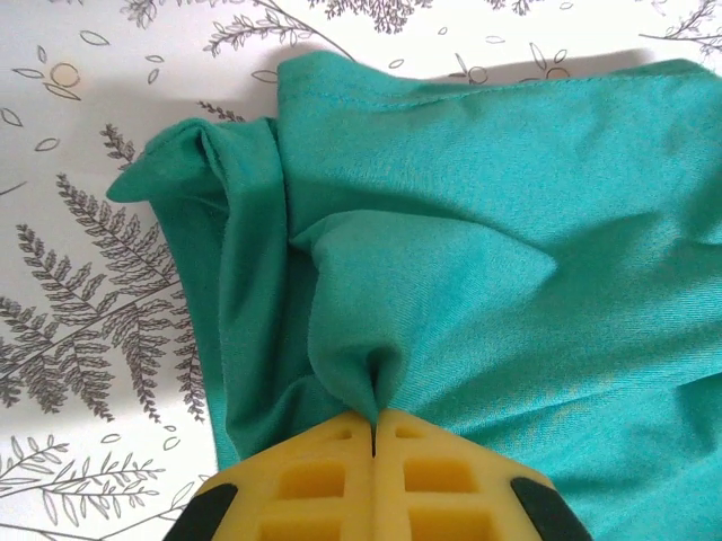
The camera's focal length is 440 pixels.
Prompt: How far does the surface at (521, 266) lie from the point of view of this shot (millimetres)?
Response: about 132mm

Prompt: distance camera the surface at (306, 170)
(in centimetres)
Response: about 12.7cm

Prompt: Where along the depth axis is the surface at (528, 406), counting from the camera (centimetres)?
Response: about 12.2cm

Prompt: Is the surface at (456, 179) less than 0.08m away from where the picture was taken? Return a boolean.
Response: false

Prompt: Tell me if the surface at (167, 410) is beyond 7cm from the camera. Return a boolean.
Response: true

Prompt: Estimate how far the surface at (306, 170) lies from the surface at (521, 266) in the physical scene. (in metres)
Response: about 0.070m

